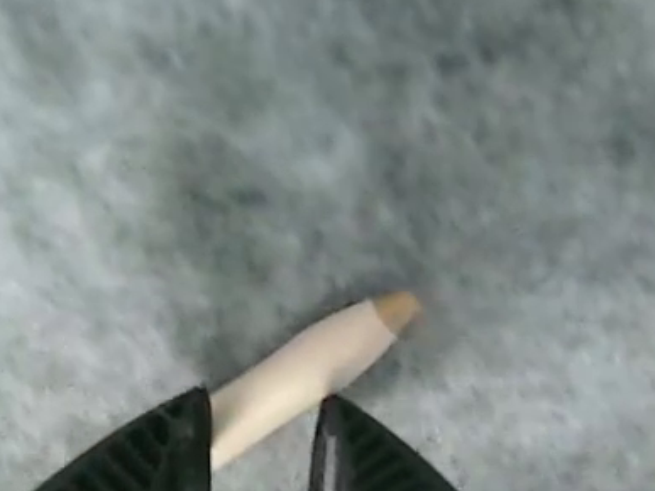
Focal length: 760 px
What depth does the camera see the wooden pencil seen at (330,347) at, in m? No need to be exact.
about 0.12 metres

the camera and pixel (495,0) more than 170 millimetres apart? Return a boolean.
false

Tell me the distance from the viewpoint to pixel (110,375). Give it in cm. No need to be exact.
about 12 centimetres

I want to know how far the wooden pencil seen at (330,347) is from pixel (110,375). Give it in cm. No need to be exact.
about 4 centimetres

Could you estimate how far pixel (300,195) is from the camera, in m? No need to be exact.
about 0.12 metres

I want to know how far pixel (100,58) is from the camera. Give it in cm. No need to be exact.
about 11 centimetres

